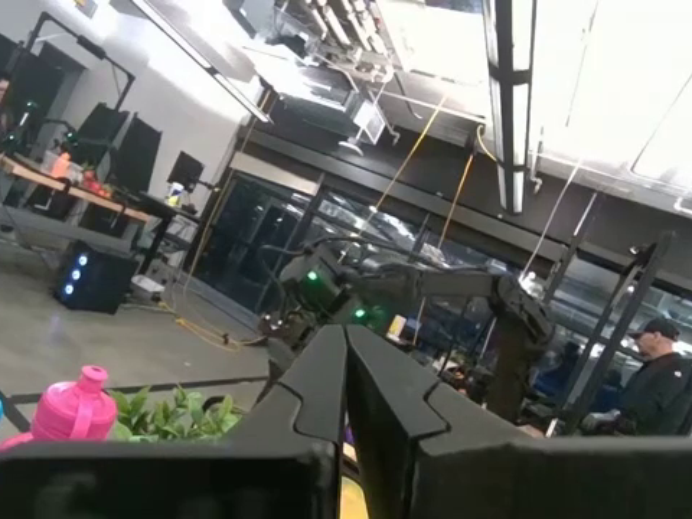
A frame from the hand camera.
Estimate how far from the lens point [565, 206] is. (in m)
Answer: 4.452 metres
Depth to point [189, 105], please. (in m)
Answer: 4.658 metres
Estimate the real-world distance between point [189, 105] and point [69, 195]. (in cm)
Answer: 194.7 centimetres
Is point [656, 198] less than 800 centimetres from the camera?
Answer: yes
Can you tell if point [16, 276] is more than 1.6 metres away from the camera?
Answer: yes
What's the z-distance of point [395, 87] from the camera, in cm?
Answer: 443.3 centimetres
